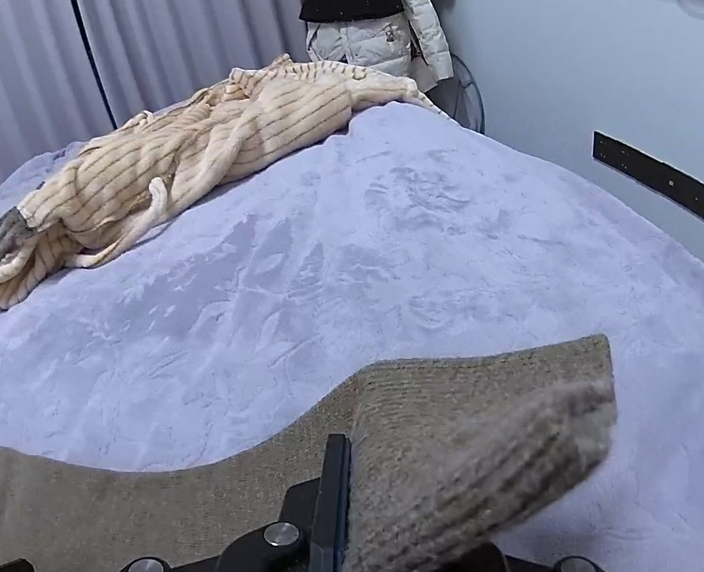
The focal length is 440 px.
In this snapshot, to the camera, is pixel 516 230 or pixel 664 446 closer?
pixel 664 446

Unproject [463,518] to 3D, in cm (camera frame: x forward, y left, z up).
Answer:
(6.8, -2.0, -4.1)

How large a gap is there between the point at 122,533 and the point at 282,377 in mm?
145

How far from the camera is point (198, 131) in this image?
56.2 cm

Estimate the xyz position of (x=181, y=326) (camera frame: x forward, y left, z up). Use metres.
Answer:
(0.344, 0.141, -0.031)

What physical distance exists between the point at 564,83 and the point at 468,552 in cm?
140.0

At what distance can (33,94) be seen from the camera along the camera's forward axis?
49.92 inches

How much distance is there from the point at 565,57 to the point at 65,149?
5.150 feet

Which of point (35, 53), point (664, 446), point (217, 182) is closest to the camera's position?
point (664, 446)

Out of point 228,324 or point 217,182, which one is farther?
point 217,182

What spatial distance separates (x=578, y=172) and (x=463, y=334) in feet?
4.037

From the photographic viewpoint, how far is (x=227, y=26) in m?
1.455

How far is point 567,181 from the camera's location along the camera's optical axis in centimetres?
40.3

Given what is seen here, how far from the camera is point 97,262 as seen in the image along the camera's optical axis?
48.0 cm

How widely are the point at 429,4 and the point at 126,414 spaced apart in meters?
1.577

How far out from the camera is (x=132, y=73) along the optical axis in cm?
140.9

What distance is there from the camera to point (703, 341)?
0.204 metres

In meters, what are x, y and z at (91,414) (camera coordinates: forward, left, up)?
(0.291, 0.206, -0.095)

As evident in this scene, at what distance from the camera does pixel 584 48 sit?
3.219 feet

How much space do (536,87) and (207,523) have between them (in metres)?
1.483

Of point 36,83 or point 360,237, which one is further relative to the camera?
point 36,83

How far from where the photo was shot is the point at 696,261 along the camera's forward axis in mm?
278

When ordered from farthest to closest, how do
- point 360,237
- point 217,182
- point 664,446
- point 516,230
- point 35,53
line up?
point 35,53, point 217,182, point 360,237, point 516,230, point 664,446
